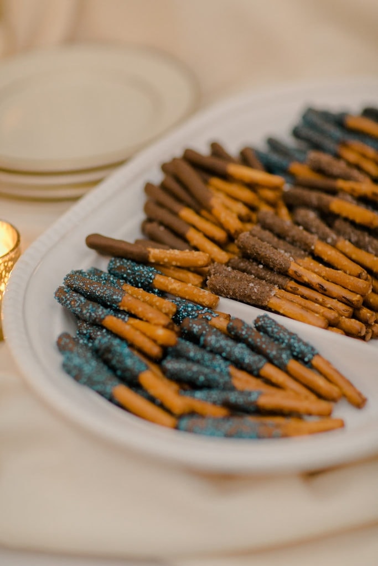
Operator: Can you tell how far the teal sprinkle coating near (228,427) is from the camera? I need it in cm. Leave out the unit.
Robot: 52.0
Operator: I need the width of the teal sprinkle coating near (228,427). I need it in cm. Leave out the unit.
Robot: 1.3
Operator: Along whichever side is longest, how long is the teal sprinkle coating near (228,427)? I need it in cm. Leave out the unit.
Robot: 7.0
